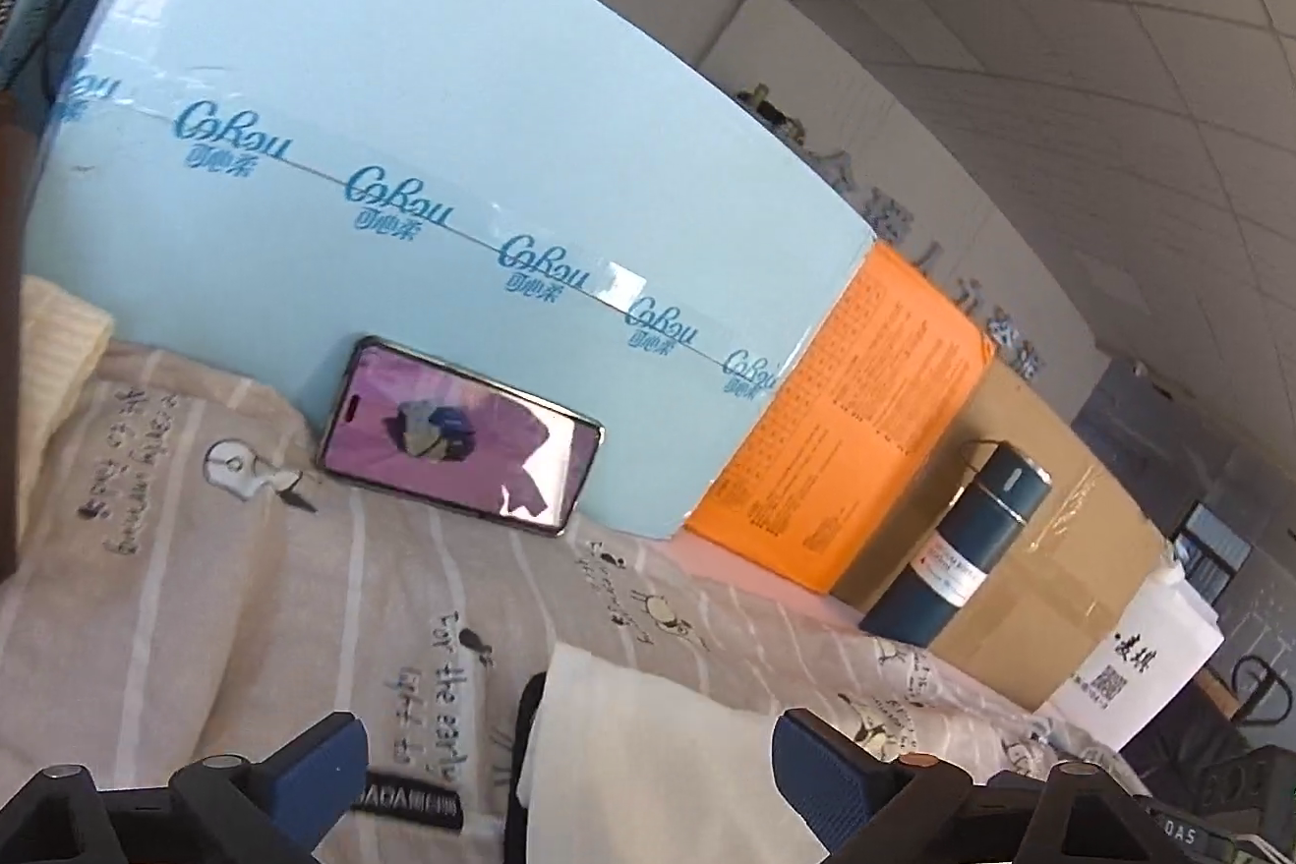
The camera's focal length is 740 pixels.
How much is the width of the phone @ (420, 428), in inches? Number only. 2.9
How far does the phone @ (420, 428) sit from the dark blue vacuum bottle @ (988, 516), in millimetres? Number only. 475
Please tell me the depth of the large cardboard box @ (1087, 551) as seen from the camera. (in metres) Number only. 0.677
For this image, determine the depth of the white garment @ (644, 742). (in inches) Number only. 10.4
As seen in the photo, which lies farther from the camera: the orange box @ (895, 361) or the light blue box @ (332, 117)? orange box
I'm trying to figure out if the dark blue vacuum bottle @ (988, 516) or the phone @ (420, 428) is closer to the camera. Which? phone
